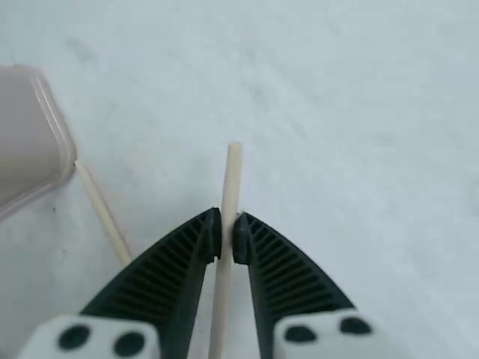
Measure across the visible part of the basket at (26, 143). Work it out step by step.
Physical size ≈ 7.2 cm
Opposite edges: (38, 71), (38, 197)
Size in the image = 197 - 71 = 126 px
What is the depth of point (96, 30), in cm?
18.3
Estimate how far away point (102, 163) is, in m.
0.181
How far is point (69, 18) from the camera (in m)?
0.187
